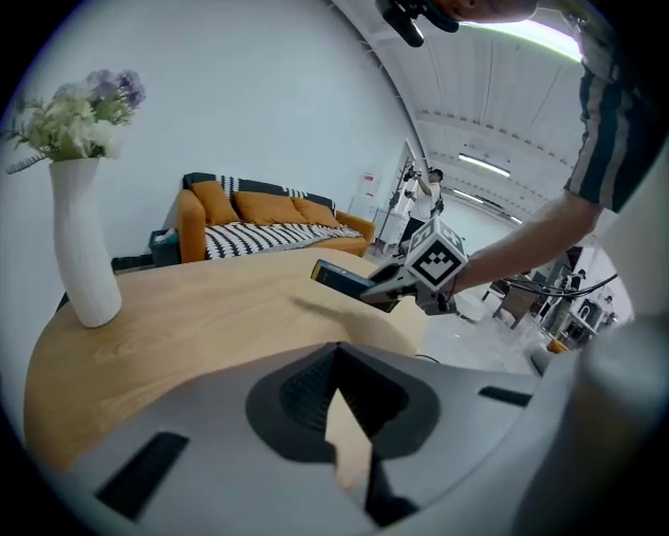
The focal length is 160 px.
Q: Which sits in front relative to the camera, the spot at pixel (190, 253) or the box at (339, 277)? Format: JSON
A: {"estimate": "box at (339, 277)"}
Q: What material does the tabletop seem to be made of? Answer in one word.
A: Wood
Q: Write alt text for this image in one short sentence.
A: A hand-held gripper with a patterned marker cube holds a dark object over a table near a vase of flowers.
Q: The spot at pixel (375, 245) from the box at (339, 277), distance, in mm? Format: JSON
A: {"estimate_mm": 2768}
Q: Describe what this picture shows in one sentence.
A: A fisheye view over a table with a white vase of flowers, where a person's arm works a gripper holding a dark object, with an orange sofa against a white wall behind.
